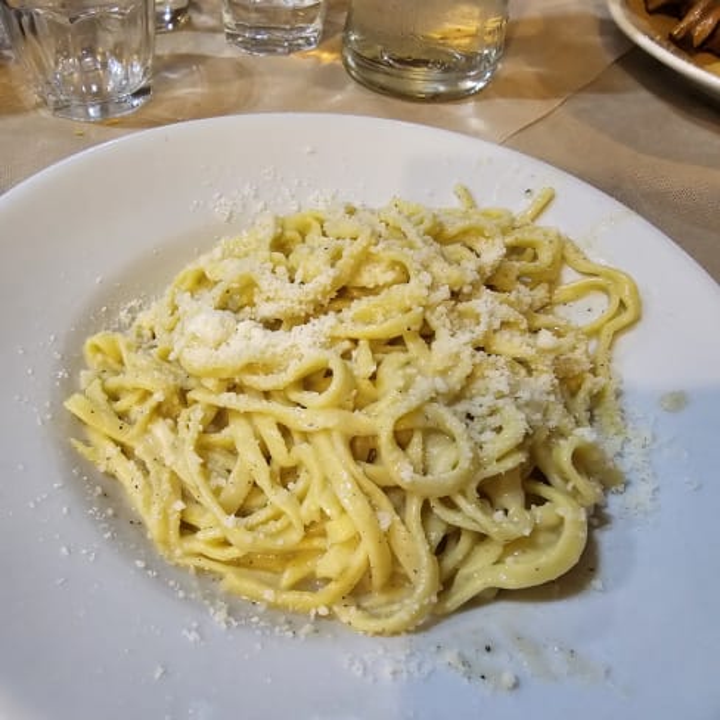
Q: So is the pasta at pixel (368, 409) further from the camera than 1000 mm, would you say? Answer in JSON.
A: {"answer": false}
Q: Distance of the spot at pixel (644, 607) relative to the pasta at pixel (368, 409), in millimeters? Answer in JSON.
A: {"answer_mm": 101}
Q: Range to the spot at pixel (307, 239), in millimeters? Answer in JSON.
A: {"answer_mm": 462}
